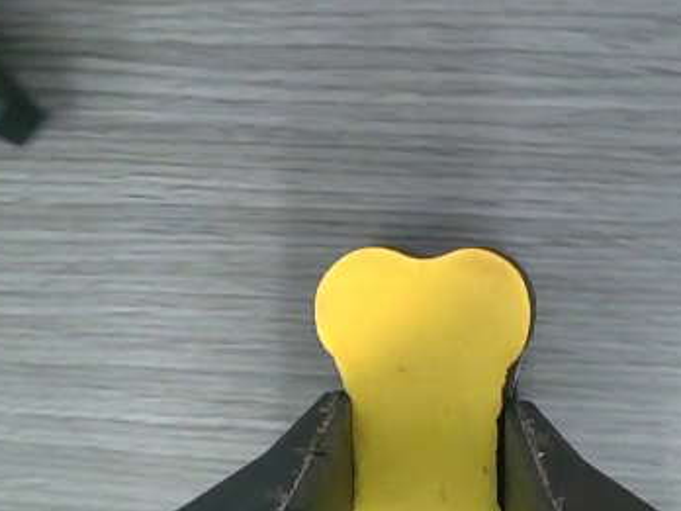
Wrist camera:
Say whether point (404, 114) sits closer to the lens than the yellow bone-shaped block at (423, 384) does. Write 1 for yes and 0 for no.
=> 0
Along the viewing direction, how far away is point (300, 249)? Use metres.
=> 0.158 metres
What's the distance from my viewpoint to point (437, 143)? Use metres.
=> 0.151 metres
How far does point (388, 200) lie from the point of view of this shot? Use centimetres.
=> 15.3 centimetres
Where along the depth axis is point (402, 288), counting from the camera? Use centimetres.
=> 13.2 centimetres
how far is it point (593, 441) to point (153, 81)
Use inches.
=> 4.5 inches
